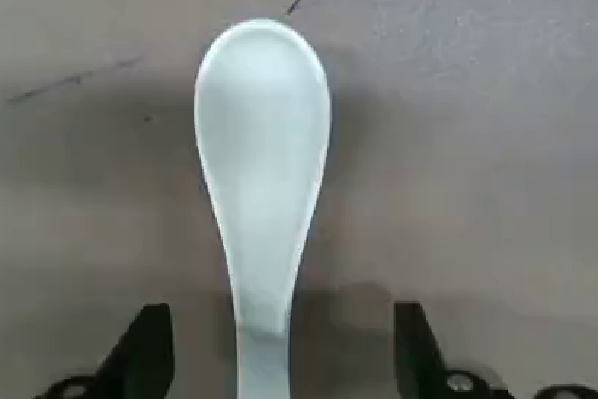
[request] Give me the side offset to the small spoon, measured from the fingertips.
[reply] 0.006 m left
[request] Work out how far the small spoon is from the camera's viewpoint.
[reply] 0.145 m
